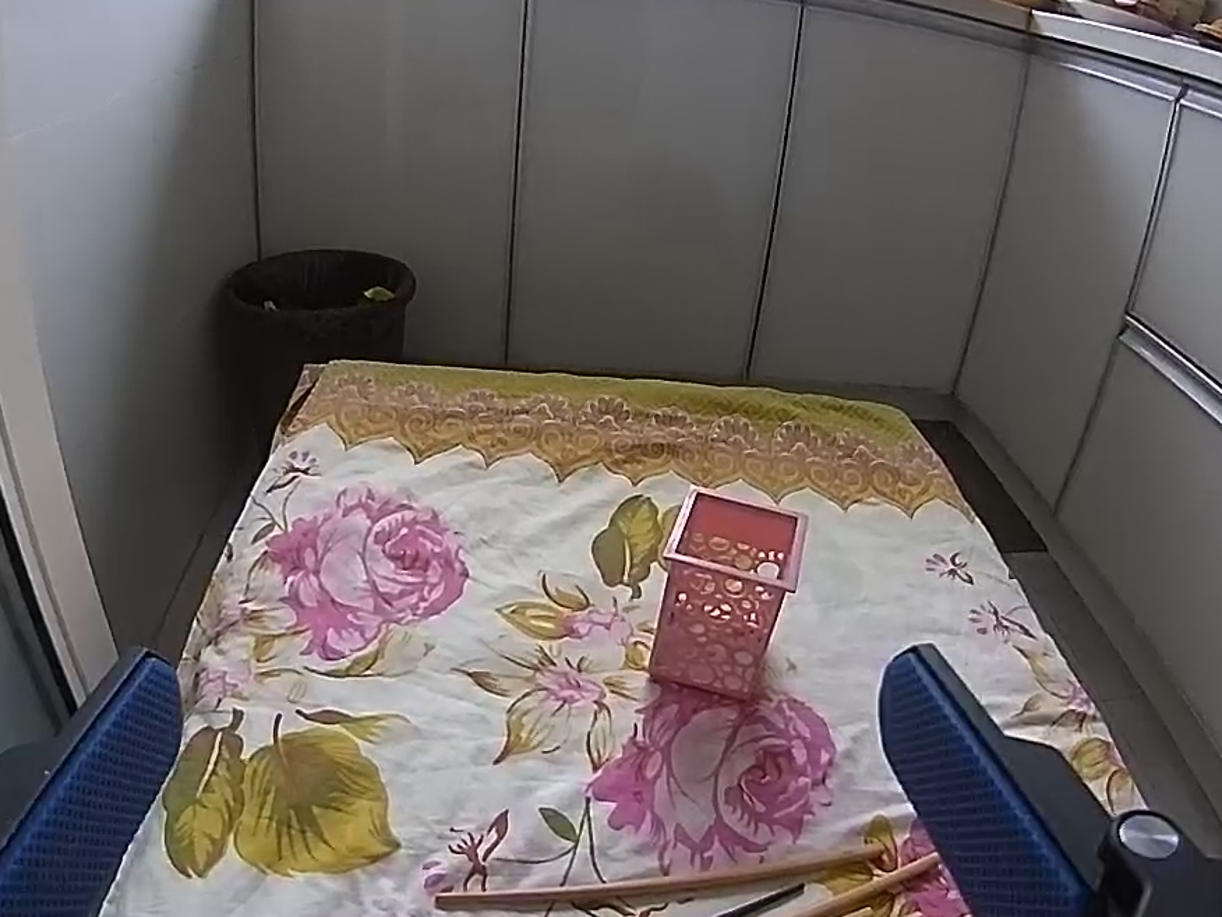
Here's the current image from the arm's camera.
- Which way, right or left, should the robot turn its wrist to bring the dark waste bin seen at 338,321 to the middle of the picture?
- Left.
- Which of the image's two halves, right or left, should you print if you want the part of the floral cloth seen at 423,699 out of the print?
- Right.
